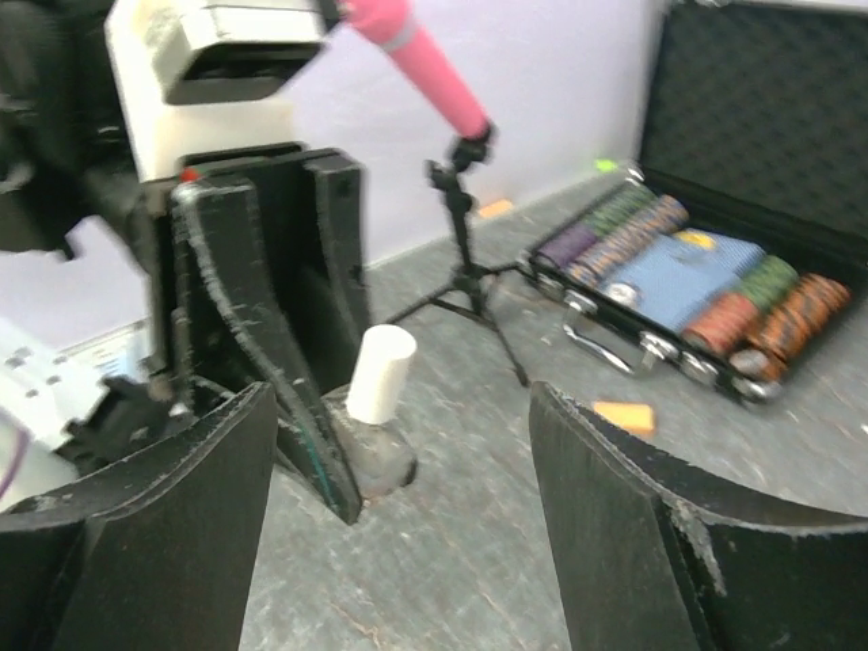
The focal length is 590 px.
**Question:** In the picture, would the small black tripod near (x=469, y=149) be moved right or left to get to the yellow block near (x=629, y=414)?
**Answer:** Right

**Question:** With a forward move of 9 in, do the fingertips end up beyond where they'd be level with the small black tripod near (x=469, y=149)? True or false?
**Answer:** False

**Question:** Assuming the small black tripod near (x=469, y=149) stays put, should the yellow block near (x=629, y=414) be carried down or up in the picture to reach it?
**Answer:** Up

